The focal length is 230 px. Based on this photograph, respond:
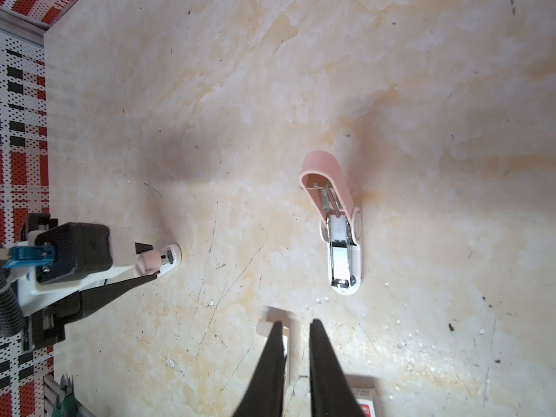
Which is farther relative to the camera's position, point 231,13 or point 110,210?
point 110,210

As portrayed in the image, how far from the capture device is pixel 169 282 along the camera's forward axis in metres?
0.323

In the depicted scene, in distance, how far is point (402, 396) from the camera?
0.566 feet

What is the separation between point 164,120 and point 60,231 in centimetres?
19.2

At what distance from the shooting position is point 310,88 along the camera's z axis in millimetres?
205

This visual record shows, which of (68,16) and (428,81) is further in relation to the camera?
(68,16)

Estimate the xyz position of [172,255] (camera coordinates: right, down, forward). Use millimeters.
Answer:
(-131, 55, 305)

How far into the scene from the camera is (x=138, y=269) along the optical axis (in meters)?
0.278

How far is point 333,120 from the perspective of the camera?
0.194 meters

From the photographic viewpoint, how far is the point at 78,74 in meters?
0.454

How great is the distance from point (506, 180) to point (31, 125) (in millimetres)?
845

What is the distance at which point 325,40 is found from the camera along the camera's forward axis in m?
0.196

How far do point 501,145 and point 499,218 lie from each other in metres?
0.043

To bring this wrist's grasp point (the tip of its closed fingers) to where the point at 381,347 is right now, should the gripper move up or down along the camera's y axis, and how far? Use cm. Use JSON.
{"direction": "down", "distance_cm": 5.3}

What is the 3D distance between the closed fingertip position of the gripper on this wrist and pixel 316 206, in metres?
0.089

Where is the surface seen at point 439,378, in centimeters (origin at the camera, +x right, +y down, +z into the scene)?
(11.5, 11.3, 15.9)

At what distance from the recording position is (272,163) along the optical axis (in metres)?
0.229

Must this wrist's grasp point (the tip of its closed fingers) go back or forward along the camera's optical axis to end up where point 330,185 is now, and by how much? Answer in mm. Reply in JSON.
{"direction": "forward", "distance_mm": 47}

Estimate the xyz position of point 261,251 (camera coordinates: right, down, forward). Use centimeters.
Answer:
(-1.5, 4.1, 24.0)

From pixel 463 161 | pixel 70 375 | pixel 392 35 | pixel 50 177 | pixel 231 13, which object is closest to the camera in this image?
pixel 463 161

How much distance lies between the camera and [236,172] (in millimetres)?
254

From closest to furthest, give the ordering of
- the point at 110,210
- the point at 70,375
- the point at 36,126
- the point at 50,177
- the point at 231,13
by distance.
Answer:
the point at 231,13 → the point at 110,210 → the point at 70,375 → the point at 50,177 → the point at 36,126

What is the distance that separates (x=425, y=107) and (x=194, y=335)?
1.083 feet

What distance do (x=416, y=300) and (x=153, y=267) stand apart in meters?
0.271

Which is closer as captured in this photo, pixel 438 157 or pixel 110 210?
pixel 438 157

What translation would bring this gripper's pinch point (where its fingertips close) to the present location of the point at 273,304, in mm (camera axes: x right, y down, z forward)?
(-9, 40, 139)

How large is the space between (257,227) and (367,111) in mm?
143
